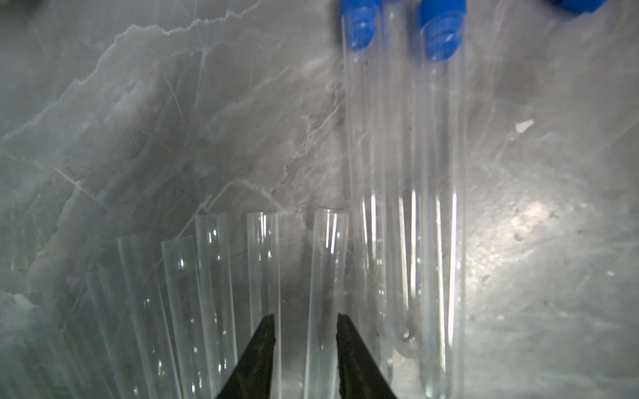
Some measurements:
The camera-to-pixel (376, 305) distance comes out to 10 centimeters.
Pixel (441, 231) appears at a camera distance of 10 centimeters.
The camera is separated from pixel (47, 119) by 15 centimeters.
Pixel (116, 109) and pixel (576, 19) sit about 22 centimeters from each other.
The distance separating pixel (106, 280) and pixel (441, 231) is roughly 20 centimeters.
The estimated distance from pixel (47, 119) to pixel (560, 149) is 28 centimeters.
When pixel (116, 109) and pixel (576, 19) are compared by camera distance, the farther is pixel (116, 109).
